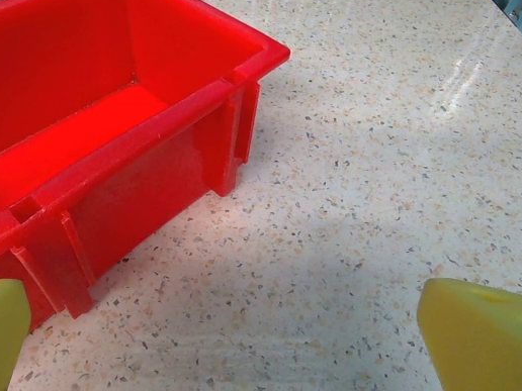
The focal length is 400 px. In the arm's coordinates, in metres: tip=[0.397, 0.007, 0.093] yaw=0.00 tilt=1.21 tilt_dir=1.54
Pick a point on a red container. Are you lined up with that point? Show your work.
Red container: pixel (69, 110)
Where the gripper would land if lowered vertically: (207, 386)
Gap right in the picture ≈ -0.088 m
Gap up in the picture ≈ 0.147 m
Picture right, in the arm's axes = (cos(yaw), sin(yaw)) = (cos(0.00), sin(0.00)) = (1.000, 0.000)
Picture up, in the arm's axes = (-sin(yaw), cos(yaw)) = (0.000, 1.000)
Move = gap right × picture right + gap up × picture up = -0.088 × (1.000, 0.000) + 0.147 × (0.000, 1.000) = (-0.088, 0.147) m
New position = tip + move = (0.397, 0.007) + (-0.088, 0.147) = (0.309, 0.154) m
Length of the move = √((-0.088)² + 0.147²) = 0.171 m
Lined up (within 0.02 m)? 0.171 ≥ 0.02, so no
